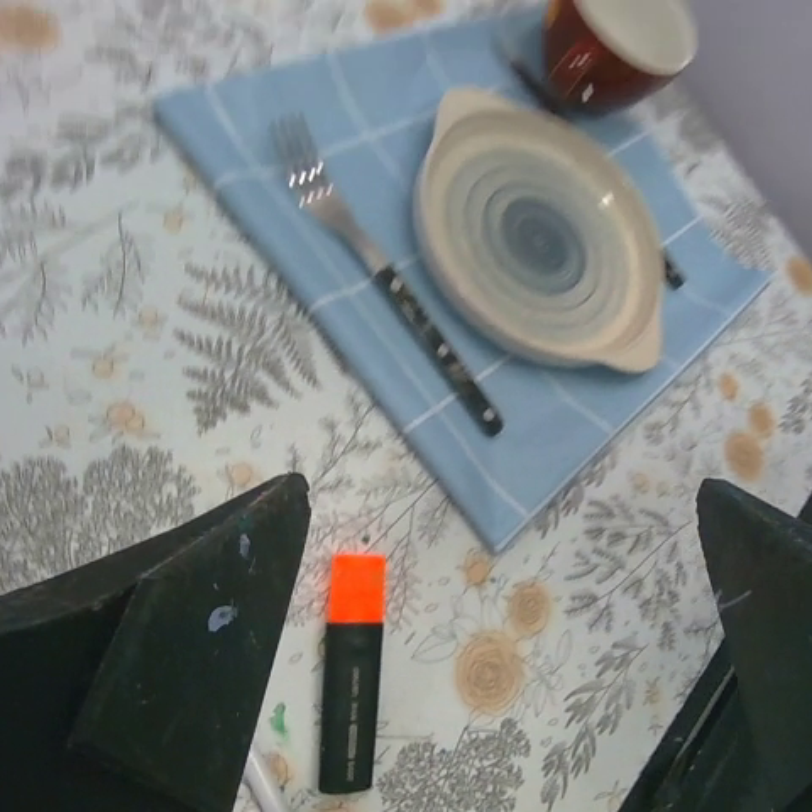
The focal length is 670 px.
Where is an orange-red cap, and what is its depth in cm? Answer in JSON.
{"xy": [357, 579], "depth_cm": 31.9}
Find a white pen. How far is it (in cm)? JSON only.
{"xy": [259, 779], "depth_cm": 28.3}
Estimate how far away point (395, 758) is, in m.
0.32
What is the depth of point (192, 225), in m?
0.35
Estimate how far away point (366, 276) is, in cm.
38.4
